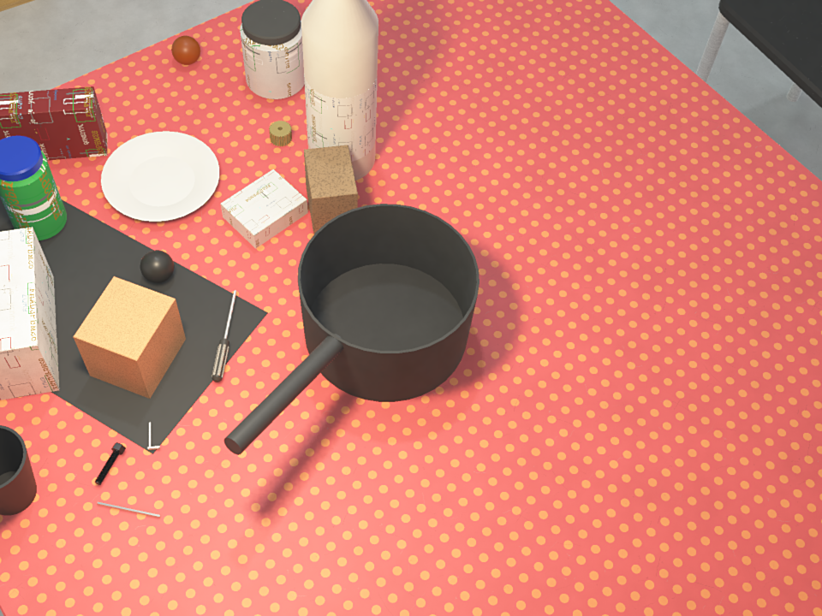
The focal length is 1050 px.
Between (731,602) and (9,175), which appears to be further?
(9,175)

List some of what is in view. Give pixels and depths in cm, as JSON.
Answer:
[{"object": "pot", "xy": [379, 305], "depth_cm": 126.8}, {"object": "ball", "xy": [186, 50], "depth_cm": 144.4}]

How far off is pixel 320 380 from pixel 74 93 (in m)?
0.484

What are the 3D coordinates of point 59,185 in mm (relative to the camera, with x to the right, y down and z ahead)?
(-450, -157, 1350)

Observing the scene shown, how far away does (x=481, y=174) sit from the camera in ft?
4.567

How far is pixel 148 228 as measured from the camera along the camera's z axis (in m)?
1.320

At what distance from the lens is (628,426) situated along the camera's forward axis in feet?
3.933

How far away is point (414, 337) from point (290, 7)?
481mm

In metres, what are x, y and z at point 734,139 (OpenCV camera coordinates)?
(0.444, -0.232, 1.447)

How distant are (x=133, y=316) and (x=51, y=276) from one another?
0.583 ft

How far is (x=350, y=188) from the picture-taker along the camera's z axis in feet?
4.175

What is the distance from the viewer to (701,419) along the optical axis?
1.208m

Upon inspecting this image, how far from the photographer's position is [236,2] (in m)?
2.675

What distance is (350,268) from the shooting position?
4.233ft

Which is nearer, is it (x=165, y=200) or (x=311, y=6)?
(x=311, y=6)

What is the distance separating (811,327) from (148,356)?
0.786 m

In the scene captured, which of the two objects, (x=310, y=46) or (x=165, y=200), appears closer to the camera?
(x=310, y=46)

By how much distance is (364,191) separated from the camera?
136.7 cm
